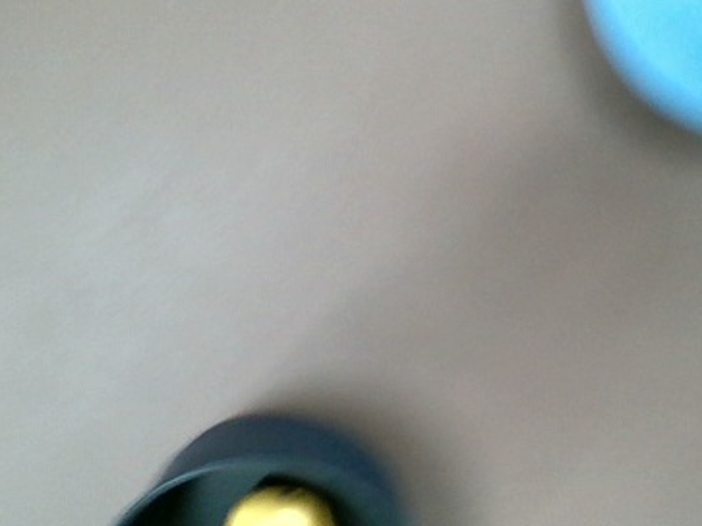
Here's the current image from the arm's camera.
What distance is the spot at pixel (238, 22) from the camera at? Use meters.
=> 0.417 m.
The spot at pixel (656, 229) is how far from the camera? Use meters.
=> 0.417 m.
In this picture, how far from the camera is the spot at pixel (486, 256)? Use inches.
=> 16.8 in.
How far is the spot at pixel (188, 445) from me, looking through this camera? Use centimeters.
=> 44.2 cm.
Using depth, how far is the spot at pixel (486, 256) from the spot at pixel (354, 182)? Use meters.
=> 0.086 m.
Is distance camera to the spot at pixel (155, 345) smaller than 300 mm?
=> No.
